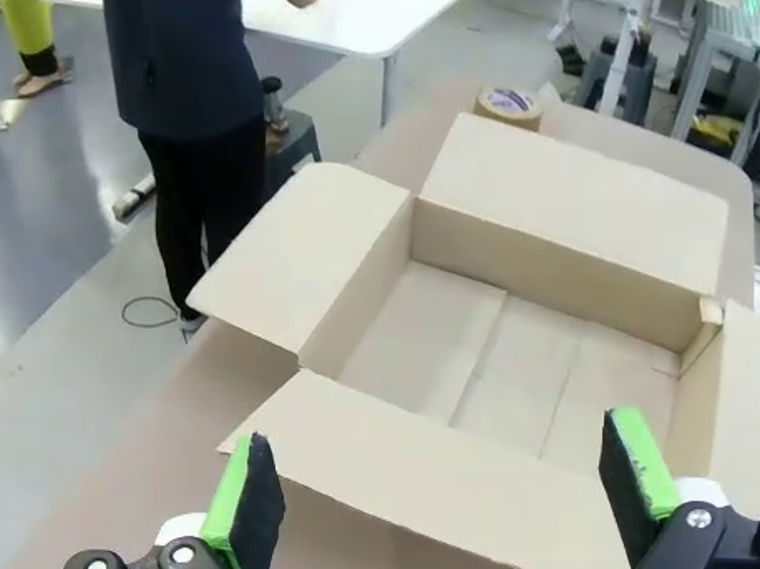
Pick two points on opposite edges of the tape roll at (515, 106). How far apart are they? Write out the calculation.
Physical size ≈ 10.1 cm
Edges: (478, 97), (541, 115)
Apparent size = √((541 - 478)² + (115 - 97)²) = 66 px
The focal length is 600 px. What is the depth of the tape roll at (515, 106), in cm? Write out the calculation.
Depth = focal length × physical size / apparent size = 600 × 10.1 / 66 = 91.8 cm
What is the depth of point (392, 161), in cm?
85.7
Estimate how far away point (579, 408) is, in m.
0.589
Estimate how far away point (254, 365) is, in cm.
60.6
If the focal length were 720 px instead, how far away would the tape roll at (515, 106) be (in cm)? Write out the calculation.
Depth = focal length × physical size / apparent size = 720 × 10.1 / 66 = 110.2 cm
